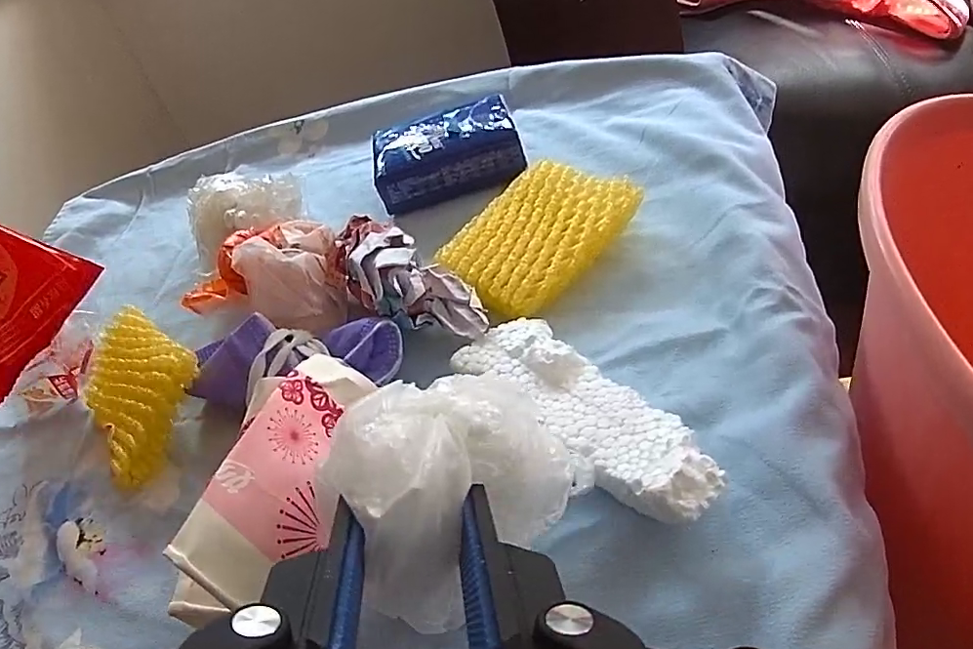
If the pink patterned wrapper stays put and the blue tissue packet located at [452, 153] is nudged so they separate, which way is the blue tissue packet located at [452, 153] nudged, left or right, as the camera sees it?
right
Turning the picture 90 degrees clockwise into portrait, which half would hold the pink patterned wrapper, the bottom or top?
top
